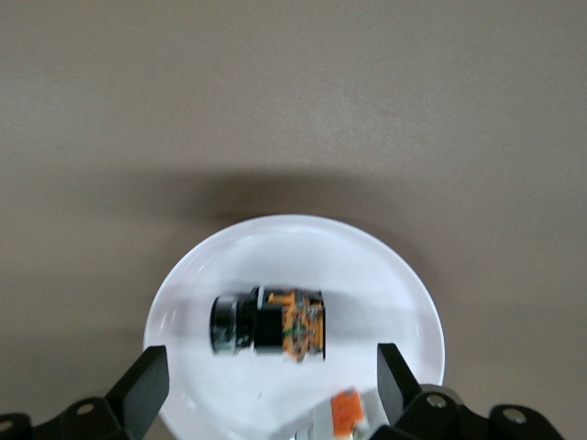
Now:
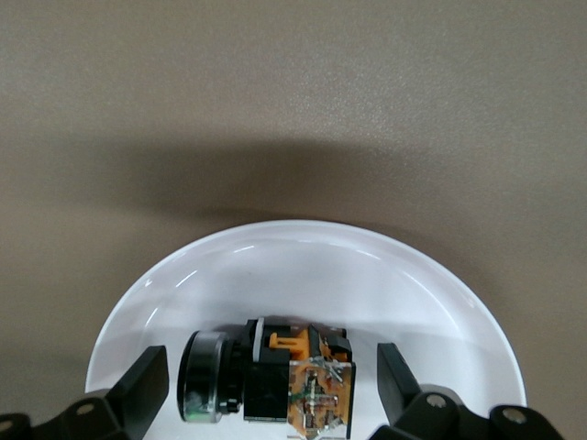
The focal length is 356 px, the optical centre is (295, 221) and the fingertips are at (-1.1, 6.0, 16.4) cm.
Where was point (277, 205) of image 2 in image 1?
[269, 207]
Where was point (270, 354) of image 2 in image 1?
[269, 306]
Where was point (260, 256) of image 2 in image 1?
[259, 242]
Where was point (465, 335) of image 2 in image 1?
[404, 298]
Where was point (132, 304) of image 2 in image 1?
[174, 280]
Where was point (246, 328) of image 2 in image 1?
[252, 291]
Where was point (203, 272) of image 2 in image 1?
[220, 256]
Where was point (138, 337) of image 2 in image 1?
[178, 304]
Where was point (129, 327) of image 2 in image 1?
[172, 298]
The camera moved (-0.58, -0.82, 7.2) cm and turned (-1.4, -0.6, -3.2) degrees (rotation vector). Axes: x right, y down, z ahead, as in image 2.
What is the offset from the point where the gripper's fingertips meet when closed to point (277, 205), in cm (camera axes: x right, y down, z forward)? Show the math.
In image 1: (269, 207)
Lens distortion: small
With the camera's turn undone = (269, 207) rotated by (1.4, 0.6, 3.2) degrees = (274, 197)
Shift in y = 197 − 205 = -8 px, too small to triangulate
Depth ≈ 15.1 cm
Right of the camera = (x − centre x) × depth ÷ focal length = (277 − 295) × 15.1 ÷ 356 = -0.8 cm
Down from the camera = (y − centre y) × depth ÷ focal length = (205 − 221) × 15.1 ÷ 356 = -0.7 cm
Offset = (right, down, depth) − fingertips = (-0.8, -0.7, 15.1) − (-1.1, 6.0, 16.4) = (0.3, -6.7, -1.3) cm
If I closed now, would that point be between the fingertips? no
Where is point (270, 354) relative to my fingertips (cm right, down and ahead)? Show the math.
In image 1: (269, 306)
Lens distortion: small
With the camera's turn undone = (269, 306) rotated by (1.4, 0.6, 3.2) degrees = (268, 295)
Shift in y = 295 − 354 = -59 px
Pixels from centre = 295 − 221 = 74 px
Depth = (focal length × move down − pixels from centre × move ahead) ÷ shift = (356 × (-0.82) − 74 × 7.2) ÷ (-59) = (-291.92 − 532.8) ÷ (-59) = -824.72 ÷ (-59) = 14.0 cm
Right of the camera = (x − centre x) × depth ÷ focal length = (270 − 295) × 14.0 ÷ 356 = -1.0 cm
Down from the camera = (y − centre y) × depth ÷ focal length = (354 − 221) × 14.0 ÷ 356 = 5.2 cm
Offset = (right, down, depth) − fingertips = (-1.0, 5.2, 14.0) − (-1.1, 6.0, 16.4) = (0.1, -0.8, -2.4) cm
If I closed now, would that point be between the fingertips? yes
